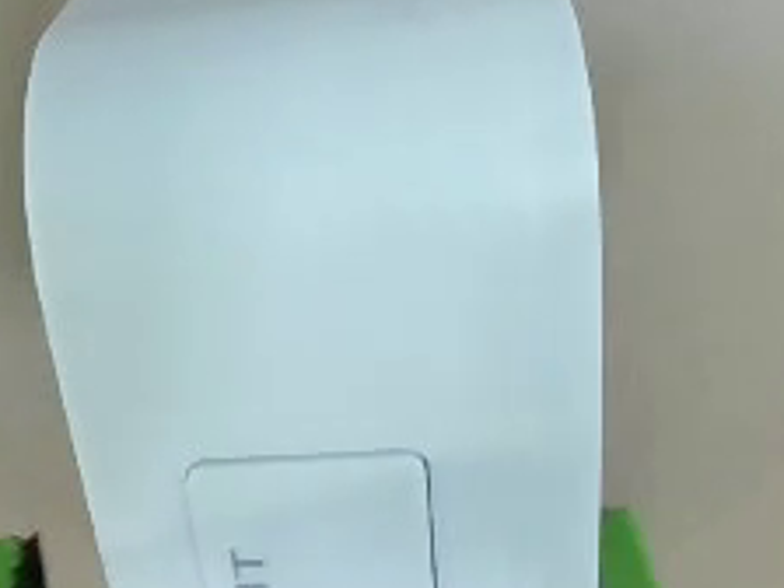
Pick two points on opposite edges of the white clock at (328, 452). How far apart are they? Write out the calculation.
Real size ≈ 4.5 cm
Opposite edges: (82, 469), (598, 435)
Size in the image = √((598 − 82)² + (469 − 435)²) = 517 px
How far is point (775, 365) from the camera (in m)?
0.180
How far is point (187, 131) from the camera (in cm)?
9.9
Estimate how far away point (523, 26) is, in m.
0.098
